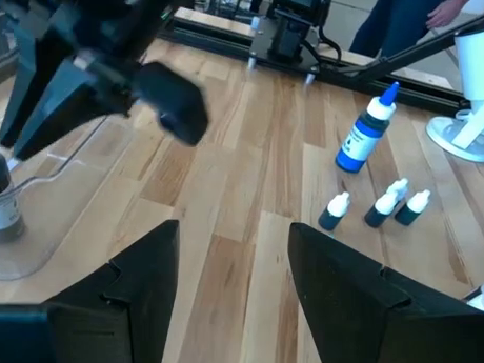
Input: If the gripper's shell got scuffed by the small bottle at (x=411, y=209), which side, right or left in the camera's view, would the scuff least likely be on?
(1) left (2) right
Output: (1) left
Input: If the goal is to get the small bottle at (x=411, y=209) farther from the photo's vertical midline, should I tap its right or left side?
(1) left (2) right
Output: (1) left
